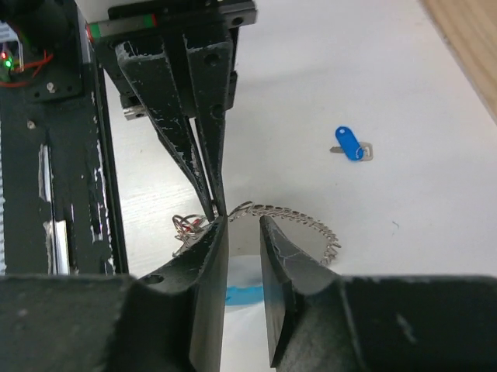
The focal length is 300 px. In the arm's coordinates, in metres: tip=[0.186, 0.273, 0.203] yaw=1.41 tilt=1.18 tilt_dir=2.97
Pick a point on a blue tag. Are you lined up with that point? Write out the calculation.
Blue tag: at (349, 143)
Where the gripper would land if lowered vertically: (241, 252)
Offset right in the image: about 0.132 m
Offset up in the image: about 0.130 m
Image right, in the arm's axes = (cos(yaw), sin(yaw)) = (cos(1.41), sin(1.41)) = (0.160, 0.987)
Image up, in the arm's axes = (-sin(yaw), cos(yaw)) = (-0.987, 0.160)
Move = offset right * image right + offset up * image up = 0.132 * (0.160, 0.987) + 0.130 * (-0.987, 0.160) = (-0.107, 0.151) m
Goal = tip + move = (0.186, 0.273) + (-0.107, 0.151) = (0.079, 0.424) m
Distance to move = sqrt((-0.107)^2 + 0.151^2) = 0.185 m
Lined up (within 0.02 m)? 0.185 >= 0.02, so no
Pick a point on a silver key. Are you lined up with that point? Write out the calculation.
Silver key: at (366, 146)
Where the gripper would land if lowered vertically: (241, 252)
Offset right in the image: about 0.155 m
Offset up in the image: about 0.129 m
Image right, in the arm's axes = (cos(yaw), sin(yaw)) = (cos(1.41), sin(1.41)) = (0.160, 0.987)
Image up, in the arm's axes = (-sin(yaw), cos(yaw)) = (-0.987, 0.160)
Move = offset right * image right + offset up * image up = 0.155 * (0.160, 0.987) + 0.129 * (-0.987, 0.160) = (-0.103, 0.174) m
Goal = tip + move = (0.186, 0.273) + (-0.103, 0.174) = (0.083, 0.447) m
Distance to move = sqrt((-0.103)^2 + 0.174^2) = 0.202 m
Lined up (within 0.02 m)? 0.202 >= 0.02, so no
